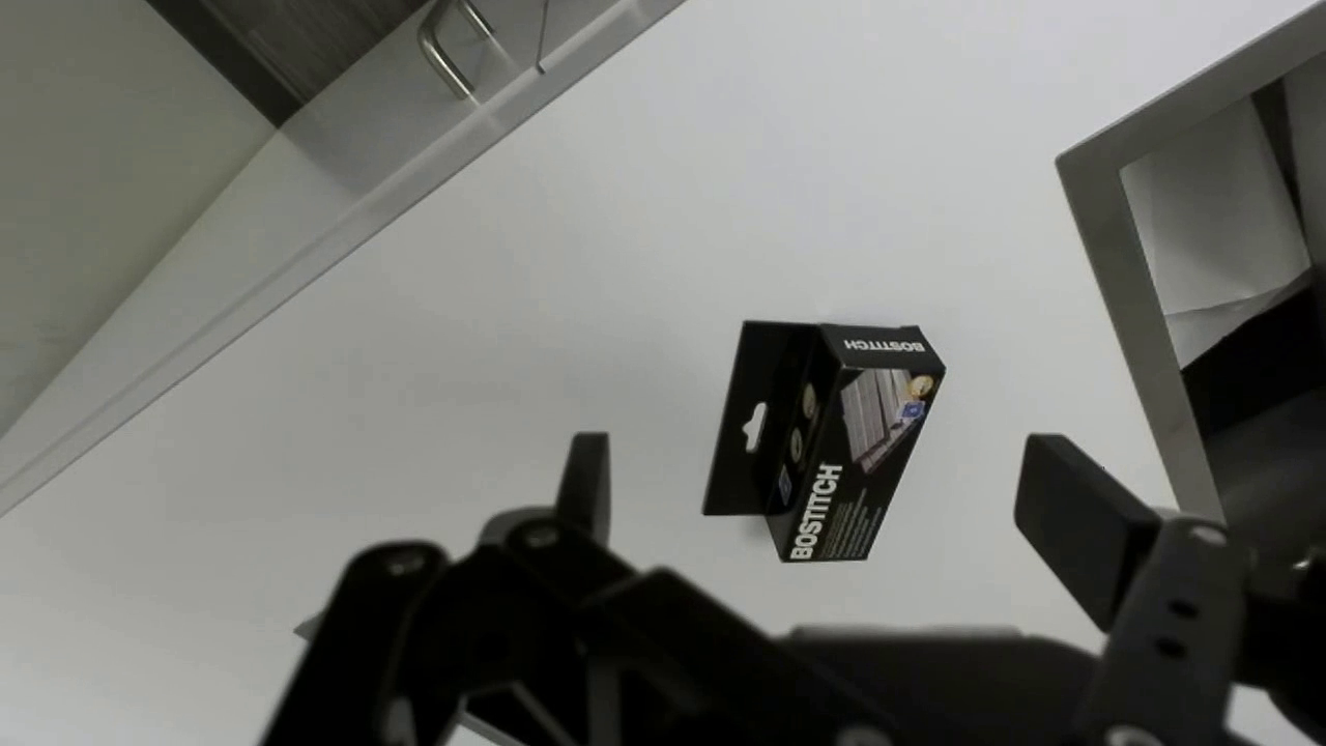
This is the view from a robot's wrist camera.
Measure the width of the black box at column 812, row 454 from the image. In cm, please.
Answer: Around 7.7 cm
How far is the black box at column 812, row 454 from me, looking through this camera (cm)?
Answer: Around 30.3 cm
